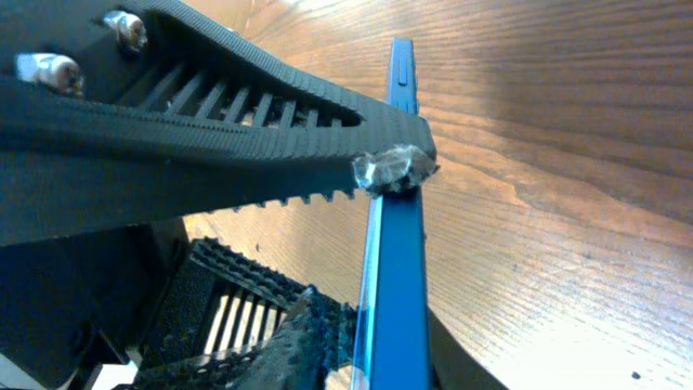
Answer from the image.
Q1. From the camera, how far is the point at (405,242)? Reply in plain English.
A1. Depth: 0.07m.

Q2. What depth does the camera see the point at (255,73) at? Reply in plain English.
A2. It's about 0.07m away.

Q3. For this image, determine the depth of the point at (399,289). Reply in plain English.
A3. The point at (399,289) sits about 0.06m away.

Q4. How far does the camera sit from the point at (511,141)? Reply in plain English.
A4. It's about 0.22m away.

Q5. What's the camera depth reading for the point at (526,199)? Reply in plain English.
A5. Looks like 0.20m.

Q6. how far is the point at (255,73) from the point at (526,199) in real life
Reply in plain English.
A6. Looks like 0.19m.

